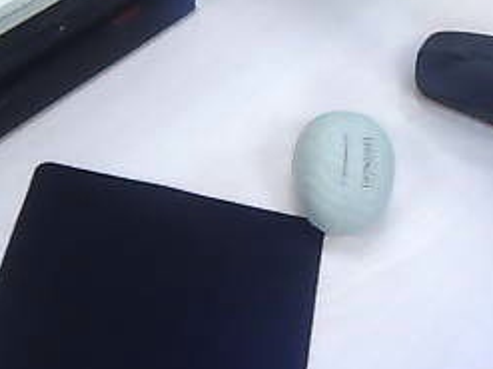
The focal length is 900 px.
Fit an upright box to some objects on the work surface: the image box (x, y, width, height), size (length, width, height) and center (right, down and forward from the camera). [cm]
1. white oval object: [293, 112, 102, 123]; [6.3, 5.4, 5.1]; [5.5, -0.2, 54.8] cm

